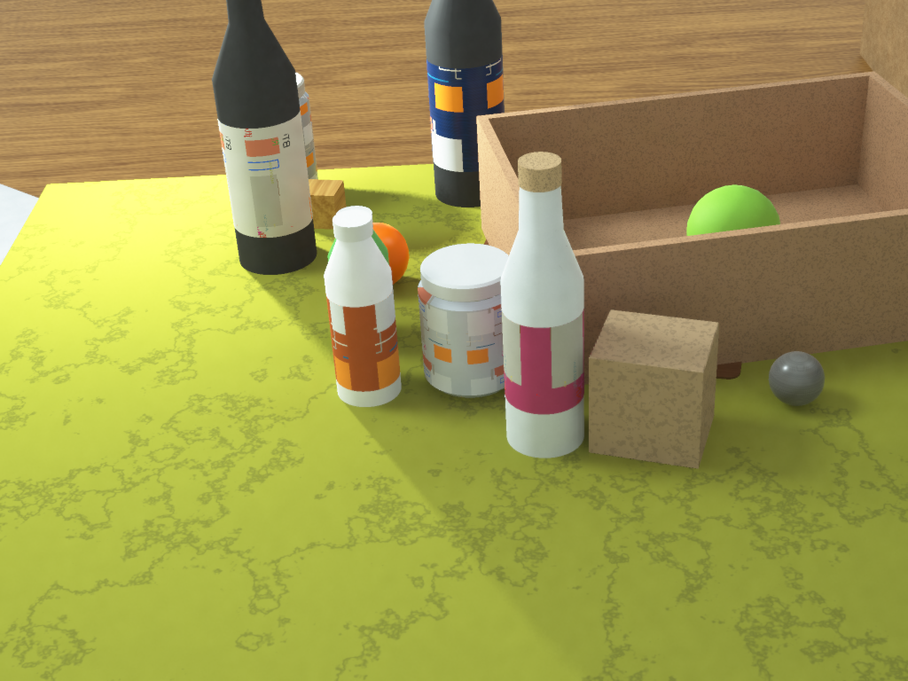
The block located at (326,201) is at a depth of 1362 mm.
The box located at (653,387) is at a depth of 982 mm.
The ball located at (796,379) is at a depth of 1043 mm.
